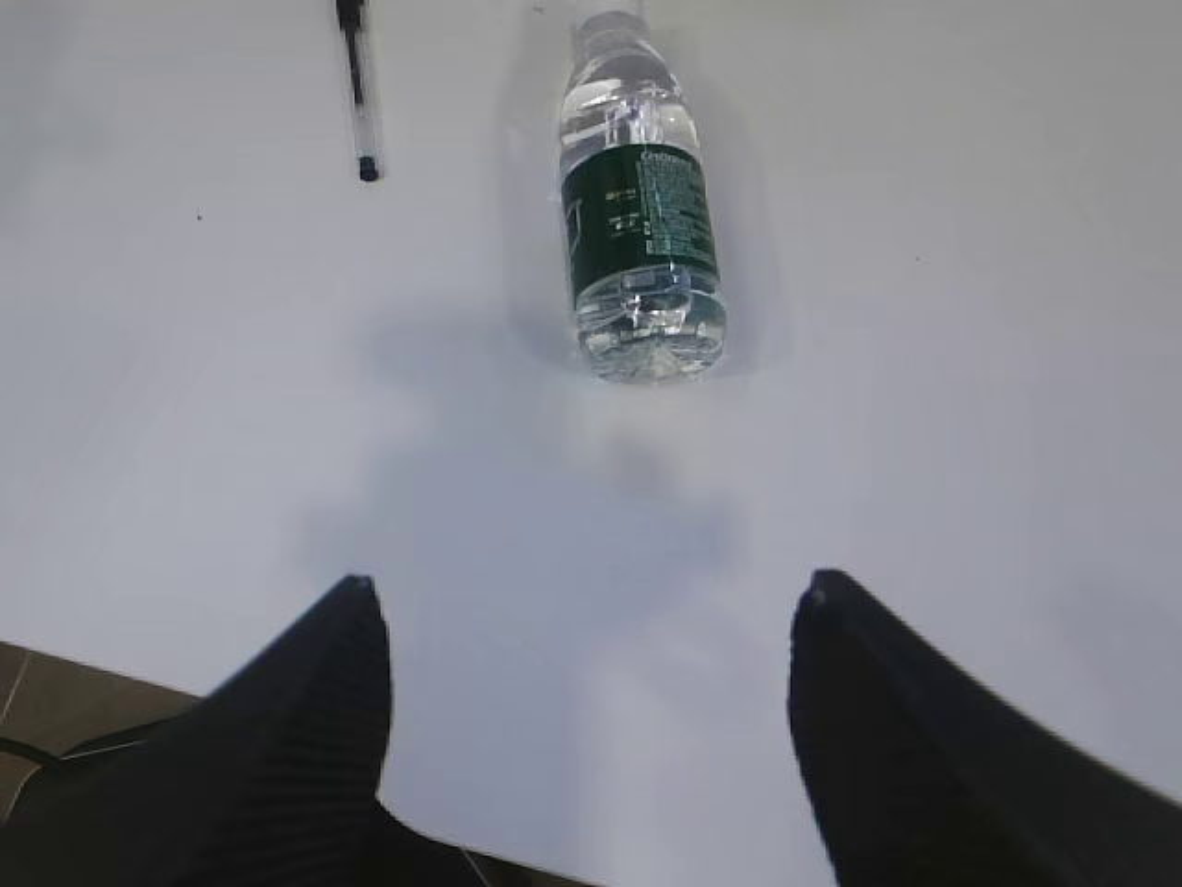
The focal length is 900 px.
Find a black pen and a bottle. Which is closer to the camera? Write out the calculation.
Black pen: pixel (362, 119), depth ~ 42.7 cm
Bottle: pixel (651, 315), depth ~ 33.7 cm
Compare the depths: 33.7 < 42.7
Closer to the camera: bottle
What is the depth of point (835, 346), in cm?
39.1
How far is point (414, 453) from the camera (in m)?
0.375
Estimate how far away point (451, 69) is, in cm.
43.7
